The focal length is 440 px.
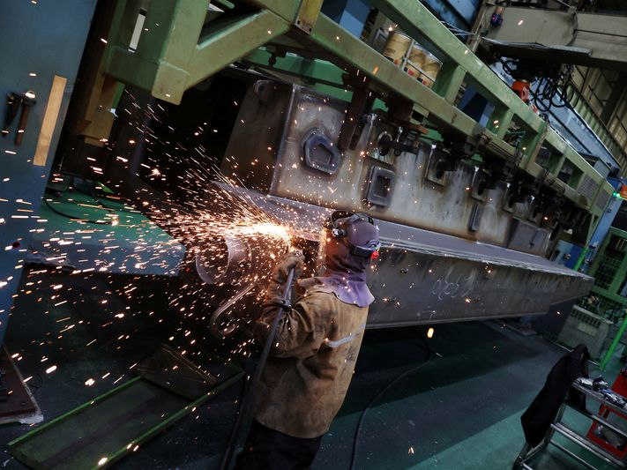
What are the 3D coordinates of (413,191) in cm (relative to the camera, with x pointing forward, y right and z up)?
(367, 82, 36)

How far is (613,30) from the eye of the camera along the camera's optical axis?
417 cm

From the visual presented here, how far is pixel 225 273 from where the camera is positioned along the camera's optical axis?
87.0 inches

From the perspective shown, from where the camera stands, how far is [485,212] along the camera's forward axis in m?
4.65

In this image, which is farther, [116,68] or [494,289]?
[494,289]

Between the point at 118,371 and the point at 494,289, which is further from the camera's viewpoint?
the point at 494,289

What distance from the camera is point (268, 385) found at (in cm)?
206

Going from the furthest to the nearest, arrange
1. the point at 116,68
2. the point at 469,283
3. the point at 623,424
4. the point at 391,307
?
1. the point at 623,424
2. the point at 469,283
3. the point at 391,307
4. the point at 116,68

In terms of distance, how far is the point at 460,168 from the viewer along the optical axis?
4.11m

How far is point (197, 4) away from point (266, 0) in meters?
0.32

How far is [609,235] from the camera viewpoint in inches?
325

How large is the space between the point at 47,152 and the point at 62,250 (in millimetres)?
2474

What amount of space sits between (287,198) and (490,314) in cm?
234

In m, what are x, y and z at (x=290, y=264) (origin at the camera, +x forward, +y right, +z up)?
(1.99, -0.10, -0.13)

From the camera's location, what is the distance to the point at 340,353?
80.9 inches

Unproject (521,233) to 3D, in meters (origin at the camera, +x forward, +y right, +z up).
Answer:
(5.32, 2.48, 0.02)

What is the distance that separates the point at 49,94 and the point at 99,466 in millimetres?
1698

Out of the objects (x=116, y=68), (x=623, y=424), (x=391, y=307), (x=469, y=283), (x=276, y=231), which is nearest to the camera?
(x=116, y=68)

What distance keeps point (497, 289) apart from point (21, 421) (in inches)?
138

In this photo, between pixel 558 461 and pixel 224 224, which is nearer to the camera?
pixel 224 224

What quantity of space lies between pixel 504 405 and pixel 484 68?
3.33m

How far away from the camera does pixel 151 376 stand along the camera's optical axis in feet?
9.04

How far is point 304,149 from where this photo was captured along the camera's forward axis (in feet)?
9.03
